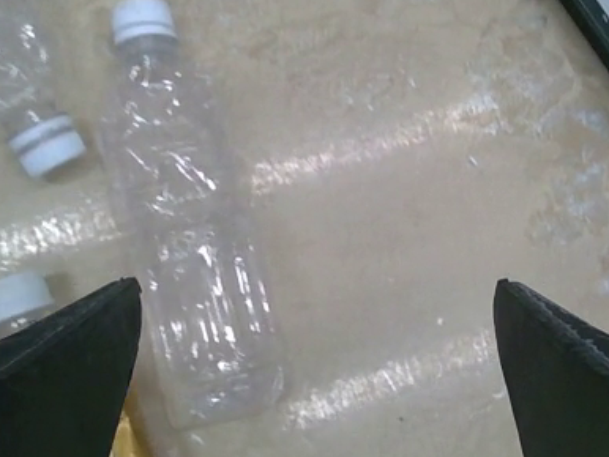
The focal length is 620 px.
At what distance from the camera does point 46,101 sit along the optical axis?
311 millimetres

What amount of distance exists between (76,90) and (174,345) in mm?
145

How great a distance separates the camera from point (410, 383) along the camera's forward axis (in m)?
0.346

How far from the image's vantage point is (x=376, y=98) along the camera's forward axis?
35.3 centimetres

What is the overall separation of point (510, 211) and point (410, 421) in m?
0.134

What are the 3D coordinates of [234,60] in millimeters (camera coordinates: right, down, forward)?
(-39, -95, 344)

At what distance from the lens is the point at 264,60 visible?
34.6cm

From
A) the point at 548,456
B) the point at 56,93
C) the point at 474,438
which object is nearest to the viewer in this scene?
the point at 548,456

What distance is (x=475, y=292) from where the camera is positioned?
13.94 inches

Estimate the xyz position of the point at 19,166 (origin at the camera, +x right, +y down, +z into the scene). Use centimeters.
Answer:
(-14.6, -3.2, 32.4)

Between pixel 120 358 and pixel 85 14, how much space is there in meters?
0.257

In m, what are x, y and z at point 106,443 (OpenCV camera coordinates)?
(-0.040, 0.043, 0.130)

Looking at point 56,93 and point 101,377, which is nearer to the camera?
point 101,377

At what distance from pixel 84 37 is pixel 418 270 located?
0.736 ft

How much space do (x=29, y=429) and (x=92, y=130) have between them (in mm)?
256

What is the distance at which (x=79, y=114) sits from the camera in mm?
331

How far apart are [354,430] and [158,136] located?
0.628ft

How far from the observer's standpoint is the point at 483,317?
354mm

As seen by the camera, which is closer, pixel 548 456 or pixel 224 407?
pixel 548 456

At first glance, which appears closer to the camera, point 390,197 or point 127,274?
point 127,274

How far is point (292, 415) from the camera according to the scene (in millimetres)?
337

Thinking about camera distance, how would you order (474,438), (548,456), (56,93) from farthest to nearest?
1. (474,438)
2. (56,93)
3. (548,456)

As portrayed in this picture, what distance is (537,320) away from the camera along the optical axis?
0.112m
